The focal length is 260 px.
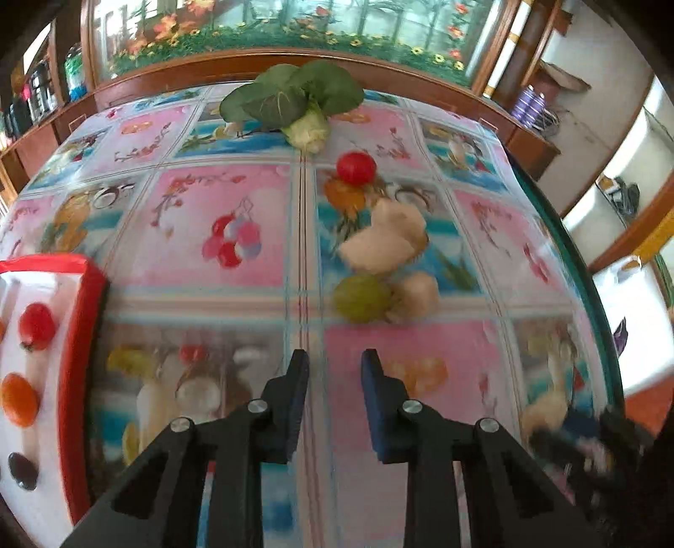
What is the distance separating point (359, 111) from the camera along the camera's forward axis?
0.904 ft

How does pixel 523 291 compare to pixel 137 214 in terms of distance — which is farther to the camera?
pixel 523 291

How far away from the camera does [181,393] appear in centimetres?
10.7

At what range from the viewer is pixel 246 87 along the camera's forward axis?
186mm

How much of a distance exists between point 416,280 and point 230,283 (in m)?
0.106

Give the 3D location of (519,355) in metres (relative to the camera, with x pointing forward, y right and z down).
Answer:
(0.153, 0.139, 0.049)

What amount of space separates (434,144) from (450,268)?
0.205 metres

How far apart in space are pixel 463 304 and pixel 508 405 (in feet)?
0.261

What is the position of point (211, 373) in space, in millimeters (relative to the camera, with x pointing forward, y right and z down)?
(116, -62, 42)

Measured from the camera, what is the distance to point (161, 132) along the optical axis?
8.51 inches

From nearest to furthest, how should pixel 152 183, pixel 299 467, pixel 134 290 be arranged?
pixel 299 467
pixel 134 290
pixel 152 183

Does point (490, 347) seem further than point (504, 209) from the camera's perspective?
No

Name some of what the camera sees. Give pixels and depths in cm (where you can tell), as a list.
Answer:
- dark fruit (22, 471)
- leafy green vegetable (291, 100): 18.2 cm
- red cherry tomato (356, 167): 18.7 cm
- red-rimmed white tray (80, 320)
- orange fruit (18, 398)
- green grape (362, 298): 12.3 cm

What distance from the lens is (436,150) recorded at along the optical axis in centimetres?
27.7

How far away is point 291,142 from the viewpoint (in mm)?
212

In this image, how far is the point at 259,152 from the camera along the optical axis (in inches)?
8.33

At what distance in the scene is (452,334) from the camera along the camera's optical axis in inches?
5.95

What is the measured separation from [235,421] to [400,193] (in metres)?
0.213
